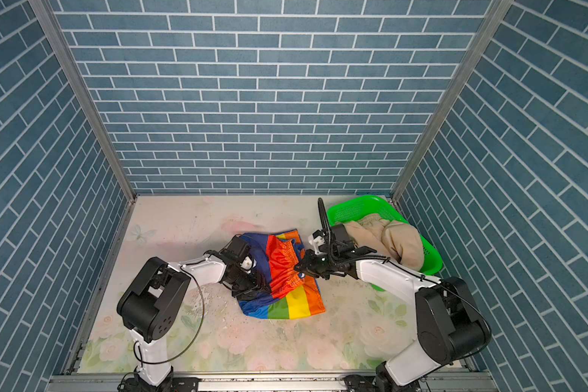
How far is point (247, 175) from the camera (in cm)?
120.2
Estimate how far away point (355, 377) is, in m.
0.769
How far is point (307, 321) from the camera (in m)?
0.885
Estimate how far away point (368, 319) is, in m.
0.890
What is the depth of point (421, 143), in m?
1.057
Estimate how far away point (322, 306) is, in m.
0.902
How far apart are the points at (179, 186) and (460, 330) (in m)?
1.087
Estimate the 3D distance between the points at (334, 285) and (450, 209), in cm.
46.4
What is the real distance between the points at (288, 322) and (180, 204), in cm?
67.5
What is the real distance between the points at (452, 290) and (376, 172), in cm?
79.4
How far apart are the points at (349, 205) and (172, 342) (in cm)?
81.2
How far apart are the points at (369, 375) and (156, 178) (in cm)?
106.8
